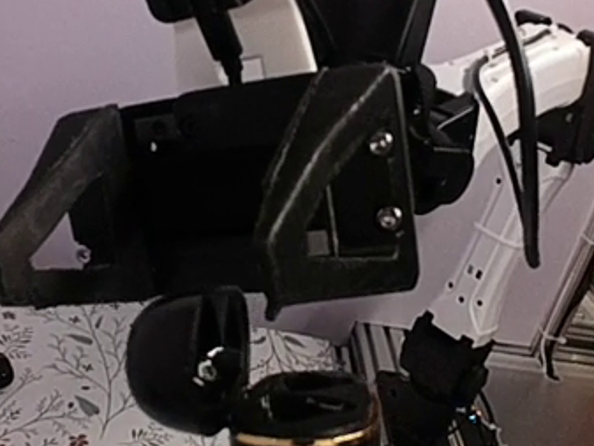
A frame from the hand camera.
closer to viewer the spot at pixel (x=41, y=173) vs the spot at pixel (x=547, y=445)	The spot at pixel (x=41, y=173)
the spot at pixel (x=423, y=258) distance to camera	80.1 cm
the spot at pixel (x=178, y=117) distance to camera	19.0 cm
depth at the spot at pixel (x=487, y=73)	36.1 cm
